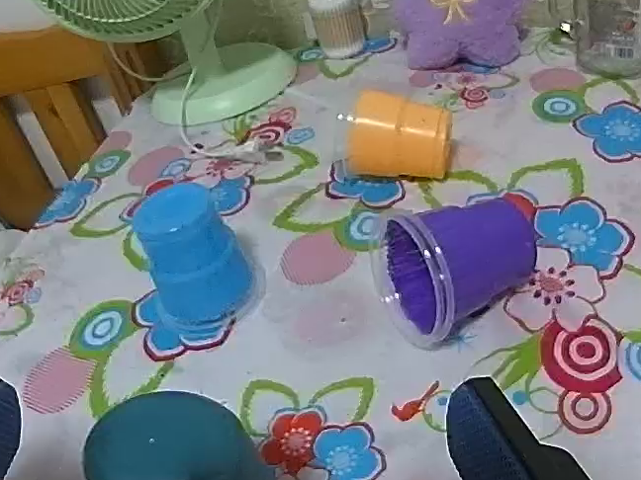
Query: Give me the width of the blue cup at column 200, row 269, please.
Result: 0.059 metres
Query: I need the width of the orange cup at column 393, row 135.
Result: 0.078 metres
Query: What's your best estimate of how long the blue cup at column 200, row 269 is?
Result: 0.093 metres
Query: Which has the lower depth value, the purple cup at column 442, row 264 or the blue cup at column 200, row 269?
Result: the purple cup
